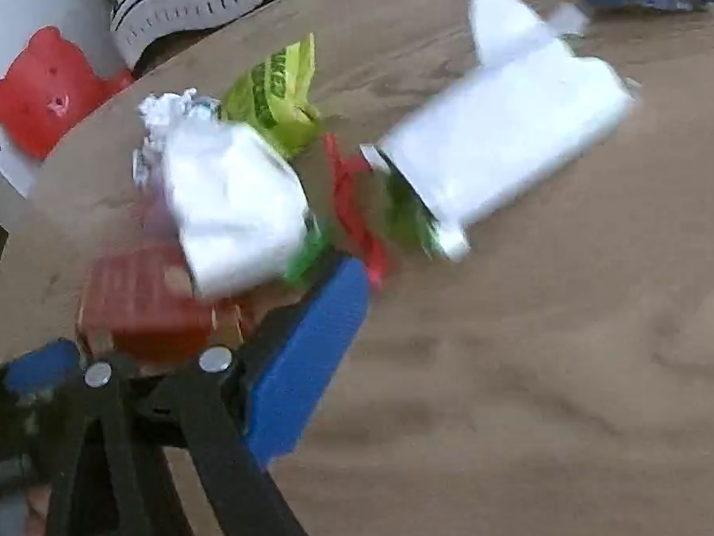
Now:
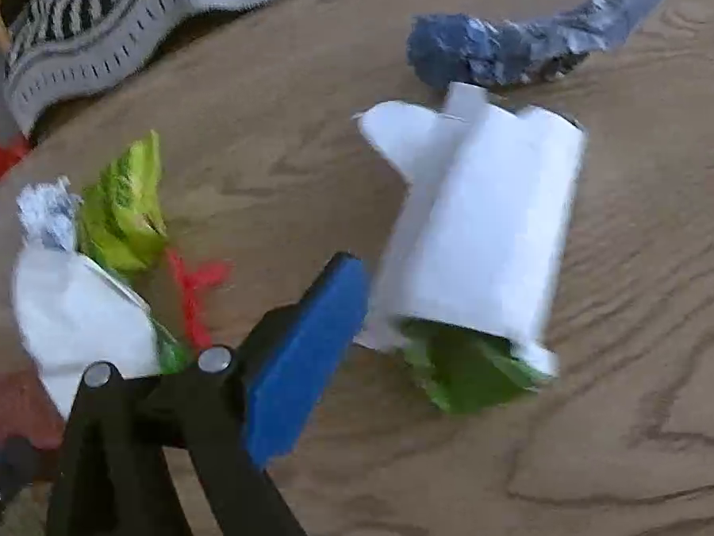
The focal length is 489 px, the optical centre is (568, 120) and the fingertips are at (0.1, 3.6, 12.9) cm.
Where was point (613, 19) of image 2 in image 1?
out of view
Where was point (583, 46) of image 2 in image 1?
out of view
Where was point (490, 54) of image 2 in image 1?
out of view
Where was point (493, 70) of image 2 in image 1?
out of view
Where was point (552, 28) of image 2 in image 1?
out of view
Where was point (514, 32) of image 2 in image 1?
out of view
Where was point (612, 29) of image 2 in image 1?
out of view
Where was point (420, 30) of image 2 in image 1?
out of view
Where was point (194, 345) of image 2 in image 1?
[342, 225]
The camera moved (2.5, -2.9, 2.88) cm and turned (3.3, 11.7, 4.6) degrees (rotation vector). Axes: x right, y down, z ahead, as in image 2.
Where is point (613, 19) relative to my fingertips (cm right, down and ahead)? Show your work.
Match in image 1: out of view, so can't triangulate
Estimated depth ≈ 22.2 cm
Right of the camera = (x - centre x) × depth / focal length = (613 - 568) × 22.2 / 489 = 2.0 cm
Down from the camera = (y - centre y) × depth / focal length = (19 - 120) × 22.2 / 489 = -4.6 cm
From the fingertips = (right, down, depth) - fingertips = (2.0, -4.6, 22.2) - (0.1, 3.6, 12.9) = (1.9, -8.2, 9.3) cm
Would closing now pinch that exact spot? no
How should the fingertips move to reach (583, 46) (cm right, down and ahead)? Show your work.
Match in image 1: out of view, so can't triangulate
Estimated depth ≈ 22.7 cm
Right of the camera = (x - centre x) × depth / focal length = (583 - 568) × 22.7 / 489 = 0.7 cm
Down from the camera = (y - centre y) × depth / focal length = (46 - 120) × 22.7 / 489 = -3.4 cm
From the fingertips = (right, down, depth) - fingertips = (0.7, -3.4, 22.7) - (0.1, 3.6, 12.9) = (0.6, -7.0, 9.8) cm
Would closing now pinch that exact spot? no
